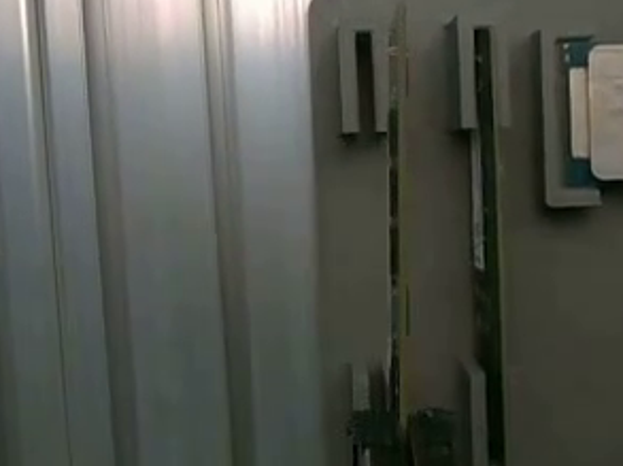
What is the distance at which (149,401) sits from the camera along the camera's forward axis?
11.39 inches

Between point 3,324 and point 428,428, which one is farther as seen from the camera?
point 3,324

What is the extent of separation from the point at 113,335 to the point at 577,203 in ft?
0.52

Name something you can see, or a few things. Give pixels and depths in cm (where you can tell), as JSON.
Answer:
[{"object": "ram", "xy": [396, 230]}, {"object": "grey holder", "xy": [611, 337], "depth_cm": 27.7}]

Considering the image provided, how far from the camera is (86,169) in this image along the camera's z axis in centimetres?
28.3

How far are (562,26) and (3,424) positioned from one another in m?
0.23

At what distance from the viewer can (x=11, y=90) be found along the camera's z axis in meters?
0.28

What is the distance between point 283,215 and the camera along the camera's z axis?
0.924ft

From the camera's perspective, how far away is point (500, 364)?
25.7cm

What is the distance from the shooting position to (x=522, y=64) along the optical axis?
0.881ft

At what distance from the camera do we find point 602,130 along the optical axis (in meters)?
0.26

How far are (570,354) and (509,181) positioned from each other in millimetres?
61

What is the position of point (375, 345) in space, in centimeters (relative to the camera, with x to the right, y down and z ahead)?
(2.1, 3.7, 27.9)

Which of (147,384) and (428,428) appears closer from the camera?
(428,428)

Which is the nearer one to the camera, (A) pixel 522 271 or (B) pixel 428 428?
(B) pixel 428 428

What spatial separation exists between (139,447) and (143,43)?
0.447ft

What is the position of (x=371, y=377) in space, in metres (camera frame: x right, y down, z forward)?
(0.020, 0.047, 0.280)

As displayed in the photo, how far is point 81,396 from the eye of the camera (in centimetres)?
29.0
